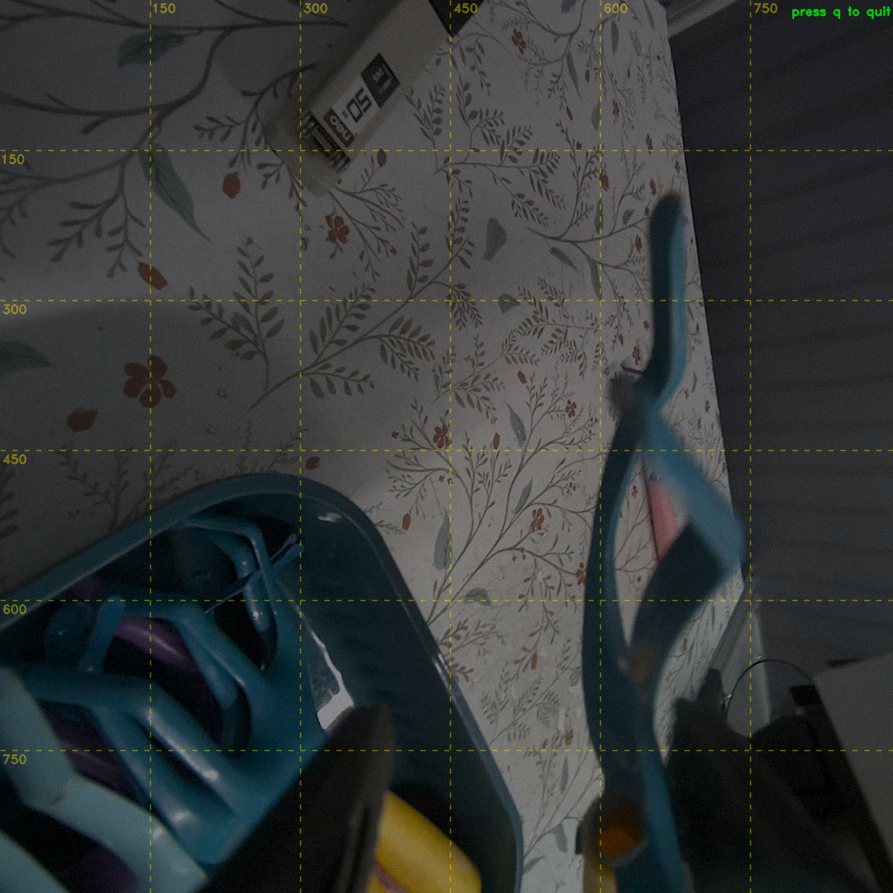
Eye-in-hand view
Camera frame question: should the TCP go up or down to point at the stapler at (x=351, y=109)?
Up
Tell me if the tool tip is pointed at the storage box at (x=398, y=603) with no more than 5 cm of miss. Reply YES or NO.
NO
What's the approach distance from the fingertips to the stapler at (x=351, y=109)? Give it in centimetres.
18.0 cm
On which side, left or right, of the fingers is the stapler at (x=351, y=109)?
Left
